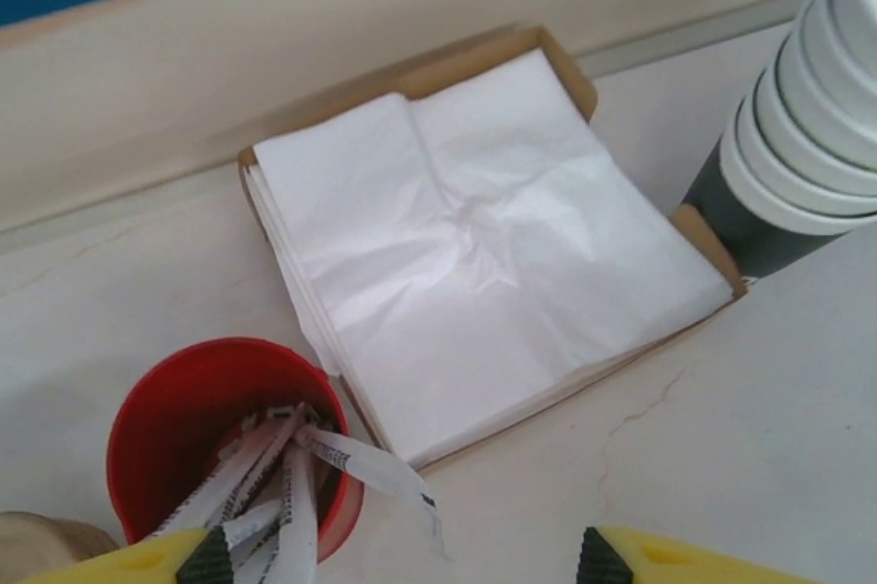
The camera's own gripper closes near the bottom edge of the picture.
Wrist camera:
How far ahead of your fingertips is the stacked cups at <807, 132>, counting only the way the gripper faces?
Approximately 18.5 centimeters.
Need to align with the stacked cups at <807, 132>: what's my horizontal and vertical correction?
Correction is 16.5 centimeters to the right and 4.0 centimeters up.
